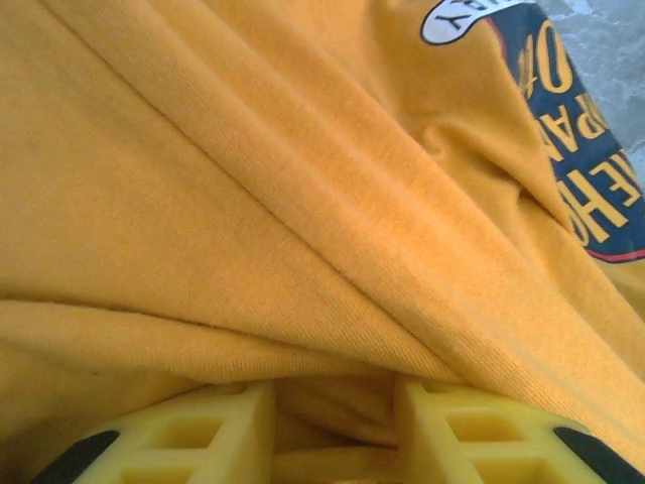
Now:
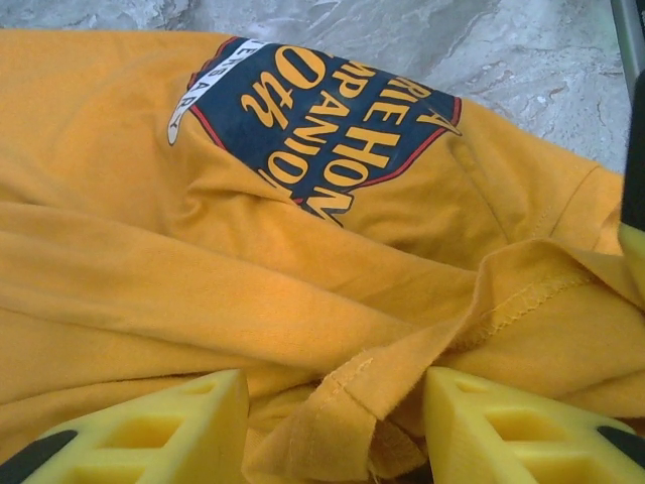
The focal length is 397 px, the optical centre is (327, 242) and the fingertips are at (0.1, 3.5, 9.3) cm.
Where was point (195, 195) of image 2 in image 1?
[442, 136]
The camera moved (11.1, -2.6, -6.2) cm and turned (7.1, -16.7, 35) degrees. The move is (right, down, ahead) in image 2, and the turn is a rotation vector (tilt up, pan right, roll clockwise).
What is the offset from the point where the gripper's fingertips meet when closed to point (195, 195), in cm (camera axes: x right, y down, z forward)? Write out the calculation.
In image 1: (442, 136)
Lens distortion: small
Corrected for the turn = (442, 136) rotated by (-7.1, 16.7, -35) degrees = (490, 91)
Disparity in x = 490 - 195 = 295 px
Pixels from centre = 490 - 327 = 163 px
Depth = (focal length · move right - pixels from centre · move ahead) / disparity = (397 · 11.1 - 163 · (-6.2)) / 295 = (4406.7 - (-1010.6)) / 295 = 5417.3 / 295 = 18.4 cm
Right of the camera = (x - centre x) · depth / focal length = (195 - 327) · 18.4 / 397 = -6.1 cm
Down from the camera = (y - centre y) · depth / focal length = (195 - 242) · 18.4 / 397 = -2.2 cm
Offset = (right, down, depth) - fingertips = (-6.1, -2.2, 18.4) - (0.1, 3.5, 9.3) = (-6.2, -5.7, 9.1) cm
Between the fingers? no
